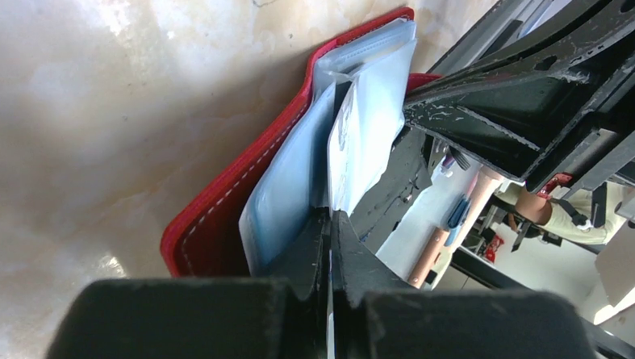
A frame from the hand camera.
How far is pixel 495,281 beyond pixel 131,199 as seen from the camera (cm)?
374.3 cm.
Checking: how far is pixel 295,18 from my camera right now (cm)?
11.2 cm.
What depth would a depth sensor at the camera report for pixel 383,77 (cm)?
16.0 cm.
